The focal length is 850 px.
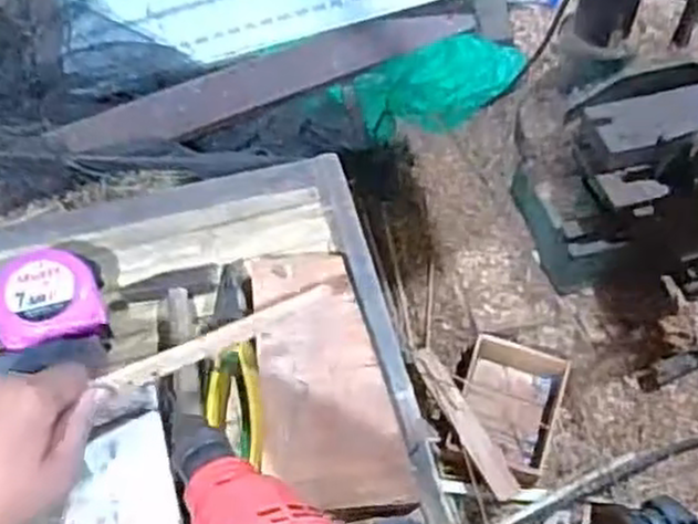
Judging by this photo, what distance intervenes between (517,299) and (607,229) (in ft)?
0.463

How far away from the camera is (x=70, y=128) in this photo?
3.678 ft

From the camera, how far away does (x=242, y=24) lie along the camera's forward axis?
4.019 ft

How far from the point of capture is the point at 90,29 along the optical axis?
1.185m

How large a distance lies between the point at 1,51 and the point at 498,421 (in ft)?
2.598

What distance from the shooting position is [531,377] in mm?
1035

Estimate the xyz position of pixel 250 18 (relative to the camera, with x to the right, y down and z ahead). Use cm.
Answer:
(-13.8, -34.1, 122.7)

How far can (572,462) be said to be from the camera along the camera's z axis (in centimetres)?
96.6

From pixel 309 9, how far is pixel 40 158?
1.373ft

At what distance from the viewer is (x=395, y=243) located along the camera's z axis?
3.543ft

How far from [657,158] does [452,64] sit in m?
0.364

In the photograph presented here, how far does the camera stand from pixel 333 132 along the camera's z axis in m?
1.128

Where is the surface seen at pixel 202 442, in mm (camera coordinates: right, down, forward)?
(-84, 106, 488)

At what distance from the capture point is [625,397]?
3.349 ft

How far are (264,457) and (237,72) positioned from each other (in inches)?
27.82

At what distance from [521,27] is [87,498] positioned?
1.075 meters

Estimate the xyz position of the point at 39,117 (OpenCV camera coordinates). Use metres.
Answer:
(-0.400, -0.184, 1.120)

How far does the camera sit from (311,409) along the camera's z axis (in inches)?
23.98
